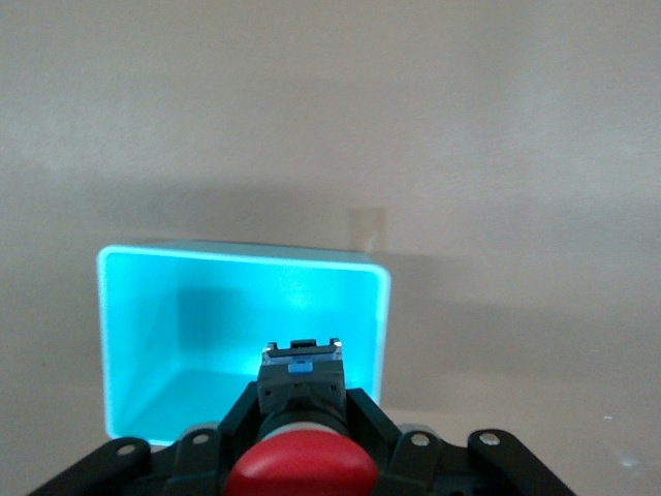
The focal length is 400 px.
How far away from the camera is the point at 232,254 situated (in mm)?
199

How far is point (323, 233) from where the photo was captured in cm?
25.8

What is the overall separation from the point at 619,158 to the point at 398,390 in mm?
202

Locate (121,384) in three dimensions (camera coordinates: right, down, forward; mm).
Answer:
(-115, 71, 214)

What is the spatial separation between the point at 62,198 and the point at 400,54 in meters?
0.235

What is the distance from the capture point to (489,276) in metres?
0.258

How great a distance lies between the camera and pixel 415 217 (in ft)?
0.830

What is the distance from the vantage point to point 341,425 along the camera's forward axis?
120 mm

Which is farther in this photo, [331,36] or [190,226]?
[190,226]

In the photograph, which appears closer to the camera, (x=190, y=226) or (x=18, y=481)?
(x=190, y=226)

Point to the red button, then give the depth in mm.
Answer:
[301,470], 97 mm

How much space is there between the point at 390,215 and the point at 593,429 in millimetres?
205

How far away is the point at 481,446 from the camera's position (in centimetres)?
10.4

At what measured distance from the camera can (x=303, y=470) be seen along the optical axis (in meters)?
0.097

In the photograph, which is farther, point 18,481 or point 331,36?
point 18,481

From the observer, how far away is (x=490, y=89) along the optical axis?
237mm

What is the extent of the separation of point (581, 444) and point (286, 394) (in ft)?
0.836

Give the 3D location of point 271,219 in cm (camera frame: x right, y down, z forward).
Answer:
(-4.0, -2.1, 25.8)
